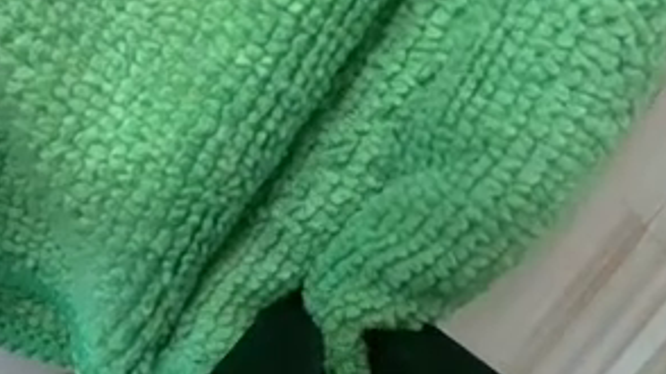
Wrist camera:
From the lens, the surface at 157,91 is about 4in away.
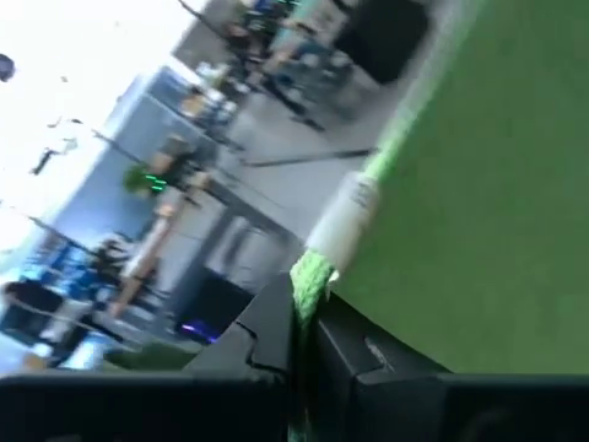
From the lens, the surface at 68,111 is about 138in away.
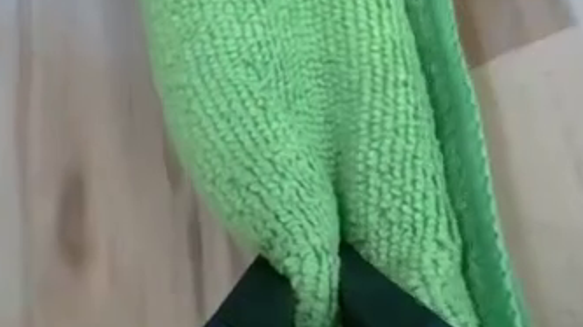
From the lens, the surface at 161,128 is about 6in away.
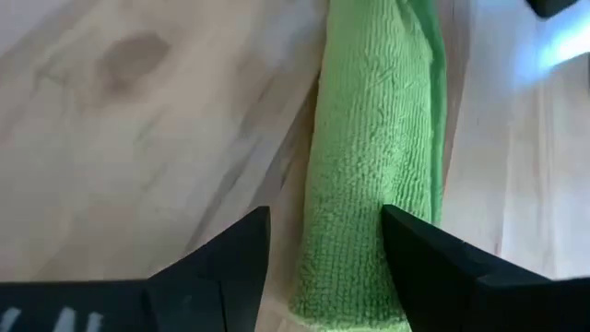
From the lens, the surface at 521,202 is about 7in away.
